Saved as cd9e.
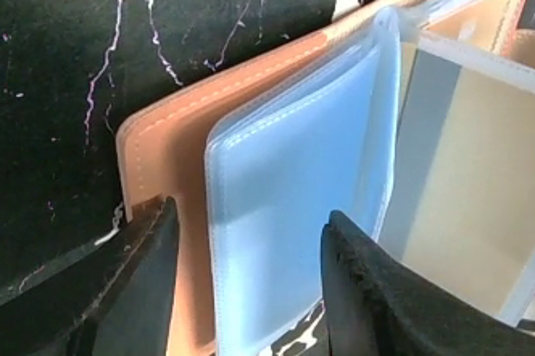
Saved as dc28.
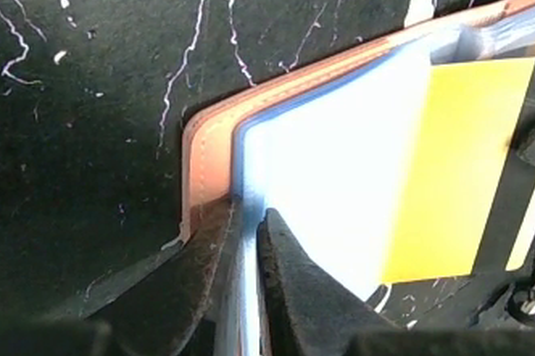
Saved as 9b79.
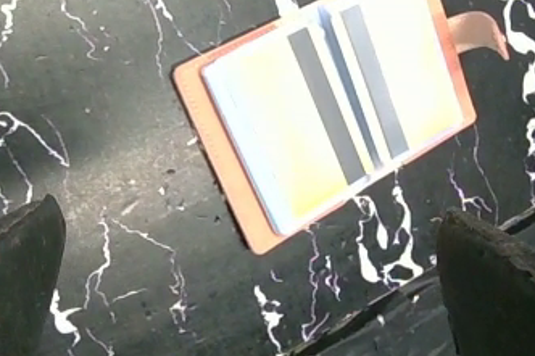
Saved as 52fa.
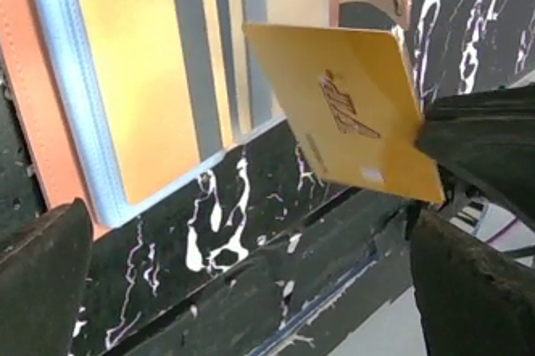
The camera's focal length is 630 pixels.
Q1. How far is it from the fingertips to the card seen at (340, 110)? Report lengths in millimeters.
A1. about 71 millimeters

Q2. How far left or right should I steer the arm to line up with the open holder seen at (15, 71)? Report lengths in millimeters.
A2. left by 70 millimeters

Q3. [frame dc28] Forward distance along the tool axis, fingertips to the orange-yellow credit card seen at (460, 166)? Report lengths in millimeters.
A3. about 31 millimeters

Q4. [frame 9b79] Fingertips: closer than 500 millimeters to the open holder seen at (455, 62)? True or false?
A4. true

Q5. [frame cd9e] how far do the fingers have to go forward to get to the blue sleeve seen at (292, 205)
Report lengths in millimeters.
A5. about 14 millimeters

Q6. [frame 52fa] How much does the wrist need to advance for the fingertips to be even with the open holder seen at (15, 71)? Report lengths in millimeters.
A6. about 54 millimeters

